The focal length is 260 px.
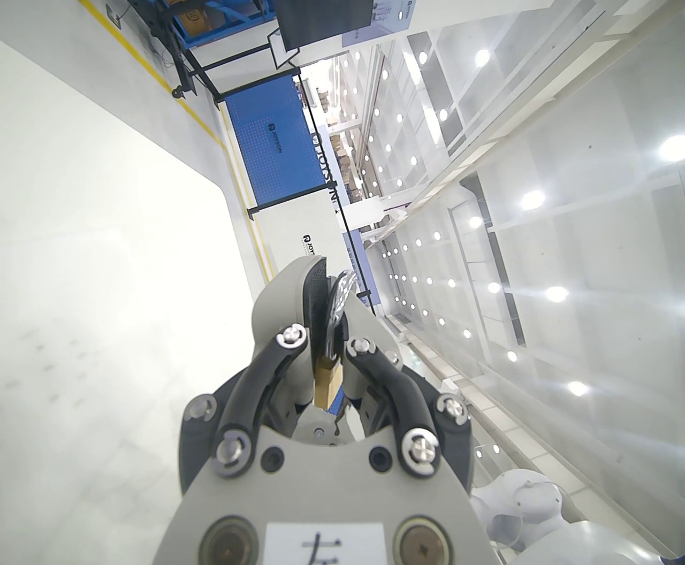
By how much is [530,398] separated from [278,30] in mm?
6662

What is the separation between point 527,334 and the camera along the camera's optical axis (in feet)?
14.902

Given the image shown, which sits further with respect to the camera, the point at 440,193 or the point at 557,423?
the point at 440,193

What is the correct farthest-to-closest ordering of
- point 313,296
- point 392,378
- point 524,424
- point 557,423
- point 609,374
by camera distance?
point 524,424, point 557,423, point 609,374, point 313,296, point 392,378

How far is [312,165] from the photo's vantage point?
284.7cm

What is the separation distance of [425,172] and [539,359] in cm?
434.7

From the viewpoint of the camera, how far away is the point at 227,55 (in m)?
2.469

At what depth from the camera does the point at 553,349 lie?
4.106m

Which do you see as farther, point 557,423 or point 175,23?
point 557,423

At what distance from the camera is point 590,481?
3603 mm

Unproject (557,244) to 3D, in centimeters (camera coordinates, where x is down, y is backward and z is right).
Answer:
(-55.2, -362.6, 331.7)

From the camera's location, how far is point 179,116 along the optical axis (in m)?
2.034

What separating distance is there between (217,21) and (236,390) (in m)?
3.451

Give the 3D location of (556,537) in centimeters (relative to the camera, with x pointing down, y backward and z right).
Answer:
(37.3, -32.4, 32.7)

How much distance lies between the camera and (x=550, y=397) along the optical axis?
4.317 metres

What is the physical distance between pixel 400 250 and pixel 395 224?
92.0 centimetres

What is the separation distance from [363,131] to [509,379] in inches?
283.49

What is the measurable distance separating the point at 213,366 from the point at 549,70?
4334 mm

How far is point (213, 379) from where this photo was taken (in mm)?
417

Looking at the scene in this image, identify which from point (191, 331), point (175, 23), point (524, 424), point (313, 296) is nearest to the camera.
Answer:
point (313, 296)

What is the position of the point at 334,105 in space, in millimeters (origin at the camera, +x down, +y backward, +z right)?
(-4733, -6736, 49)

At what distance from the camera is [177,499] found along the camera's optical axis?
0.282 m

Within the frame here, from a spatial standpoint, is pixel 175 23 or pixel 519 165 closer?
pixel 175 23
